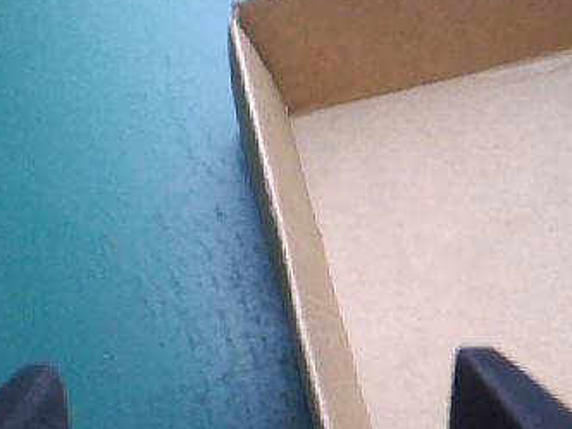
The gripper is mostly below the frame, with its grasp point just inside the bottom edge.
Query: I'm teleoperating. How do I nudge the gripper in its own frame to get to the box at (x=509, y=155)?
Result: 12.3 cm to the right, 5.2 cm down, 27.8 cm forward.
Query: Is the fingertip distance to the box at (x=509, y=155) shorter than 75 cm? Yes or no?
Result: Yes.
